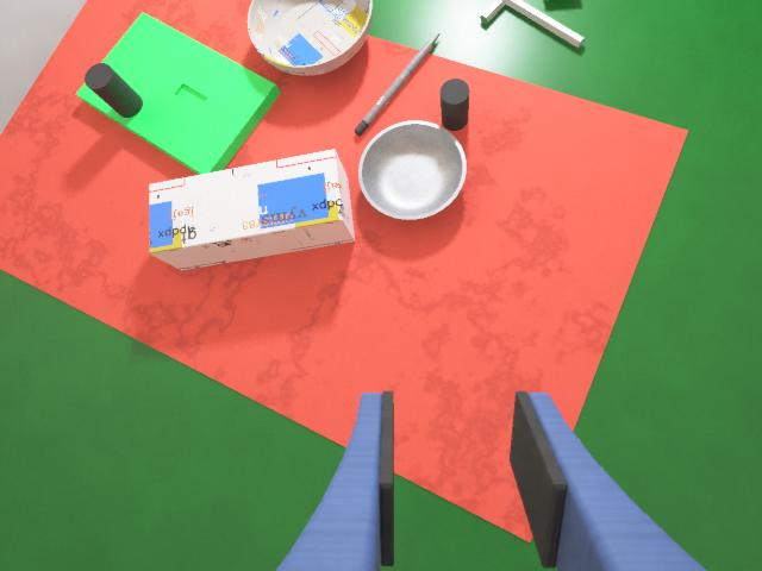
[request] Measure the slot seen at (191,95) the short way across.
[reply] 1.3 cm
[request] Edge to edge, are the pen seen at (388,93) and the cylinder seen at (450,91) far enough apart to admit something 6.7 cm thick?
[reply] no
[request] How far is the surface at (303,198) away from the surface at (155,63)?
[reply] 23.5 cm
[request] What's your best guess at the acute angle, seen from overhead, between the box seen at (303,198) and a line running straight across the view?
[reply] 7 deg
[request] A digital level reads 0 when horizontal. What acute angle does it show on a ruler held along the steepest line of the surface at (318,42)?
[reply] 0 deg
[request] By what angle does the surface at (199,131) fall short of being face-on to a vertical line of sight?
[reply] 0 deg
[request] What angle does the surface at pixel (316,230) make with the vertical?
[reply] 1 deg
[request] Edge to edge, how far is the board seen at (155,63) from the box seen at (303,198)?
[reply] 1.8 cm
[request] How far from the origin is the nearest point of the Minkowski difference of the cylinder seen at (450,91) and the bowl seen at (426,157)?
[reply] 1.1 cm
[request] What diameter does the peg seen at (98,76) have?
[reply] 2.6 cm
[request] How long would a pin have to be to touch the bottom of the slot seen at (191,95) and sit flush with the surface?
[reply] 0.3 cm
